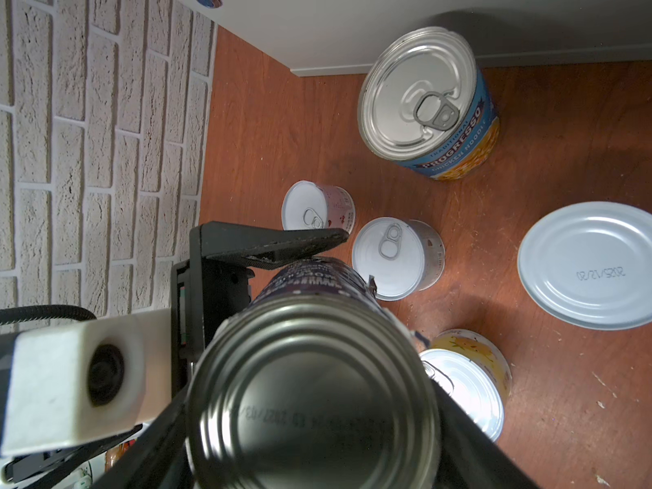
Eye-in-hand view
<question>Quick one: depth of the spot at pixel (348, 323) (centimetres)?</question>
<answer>Approximately 7.7 cm.</answer>
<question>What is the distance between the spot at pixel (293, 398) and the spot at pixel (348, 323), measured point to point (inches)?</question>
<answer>Around 1.0 in.</answer>
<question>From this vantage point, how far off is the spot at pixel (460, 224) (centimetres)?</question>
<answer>28.6 cm, roughly.</answer>
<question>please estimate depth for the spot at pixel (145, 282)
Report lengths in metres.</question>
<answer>Its depth is about 0.637 m.</answer>
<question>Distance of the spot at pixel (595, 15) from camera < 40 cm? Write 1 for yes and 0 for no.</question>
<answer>1</answer>
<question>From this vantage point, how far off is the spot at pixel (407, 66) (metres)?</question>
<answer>Depth: 0.203 m.</answer>
